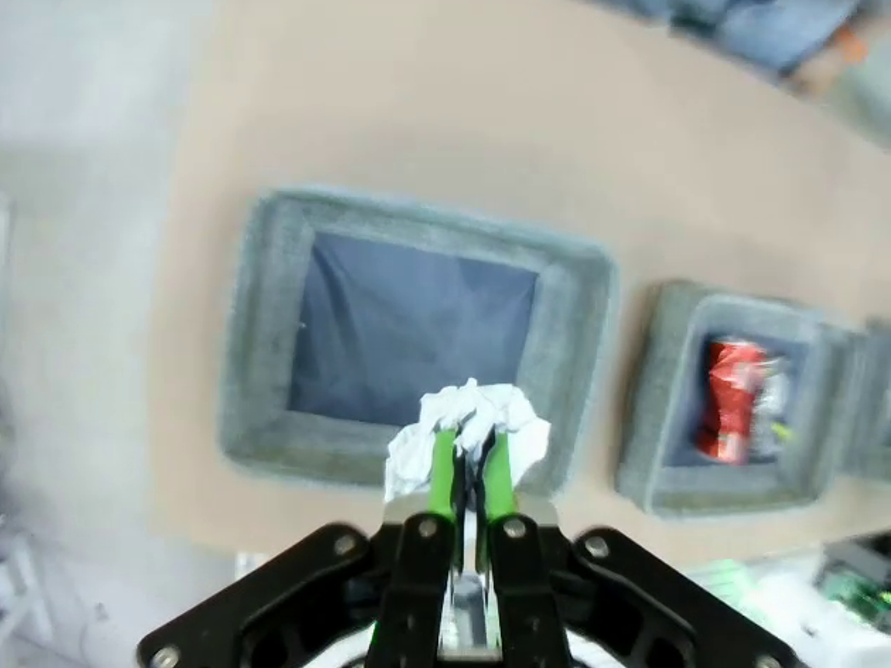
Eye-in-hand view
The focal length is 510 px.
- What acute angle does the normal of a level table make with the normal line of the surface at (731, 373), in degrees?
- 14°
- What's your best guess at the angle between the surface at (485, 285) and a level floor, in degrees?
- 3°
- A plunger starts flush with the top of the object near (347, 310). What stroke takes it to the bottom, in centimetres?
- 7.9 cm
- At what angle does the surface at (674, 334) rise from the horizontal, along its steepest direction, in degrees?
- 87°
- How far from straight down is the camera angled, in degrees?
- 11°
